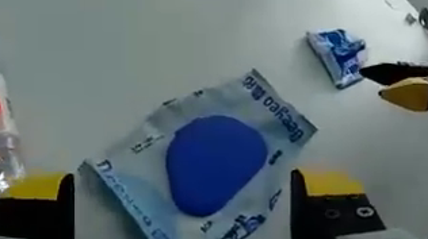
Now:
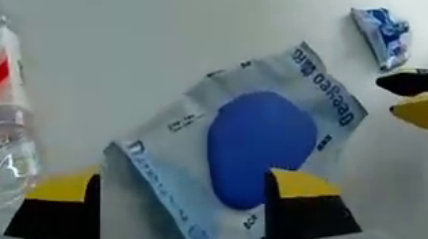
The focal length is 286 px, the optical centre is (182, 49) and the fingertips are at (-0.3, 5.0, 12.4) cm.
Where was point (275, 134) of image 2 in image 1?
[228, 151]
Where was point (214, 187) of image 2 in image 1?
[173, 197]
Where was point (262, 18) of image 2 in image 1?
[216, 49]
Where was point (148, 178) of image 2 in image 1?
[115, 190]
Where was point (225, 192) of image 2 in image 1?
[183, 201]
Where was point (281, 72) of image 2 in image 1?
[232, 98]
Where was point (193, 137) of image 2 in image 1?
[153, 155]
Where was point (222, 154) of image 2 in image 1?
[179, 169]
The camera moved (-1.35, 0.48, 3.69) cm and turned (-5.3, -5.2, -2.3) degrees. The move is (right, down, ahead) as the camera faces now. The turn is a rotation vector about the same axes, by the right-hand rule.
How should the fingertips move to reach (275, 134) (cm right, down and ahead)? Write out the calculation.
In image 1: (228, 151)
Lens distortion: too large to triangulate
Depth by eye ≈ 20.2 cm
Right of the camera ≈ 7.0 cm
Down from the camera ≈ 6.5 cm
Offset = (right, down, depth) − fingertips = (7.0, 6.5, 20.2) − (-0.3, 5.0, 12.4) = (7.3, 1.5, 7.8) cm
Would the fingertips close on that exact spot? no
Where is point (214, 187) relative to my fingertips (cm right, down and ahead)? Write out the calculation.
In image 1: (173, 197)
Lens distortion: too large to triangulate
Depth by eye ≈ 16.4 cm
Right of the camera ≈ 2.0 cm
Down from the camera ≈ 8.7 cm
Offset = (right, down, depth) − fingertips = (2.0, 8.7, 16.4) − (-0.3, 5.0, 12.4) = (2.3, 3.7, 4.0) cm
Would the fingertips close on that exact spot? no
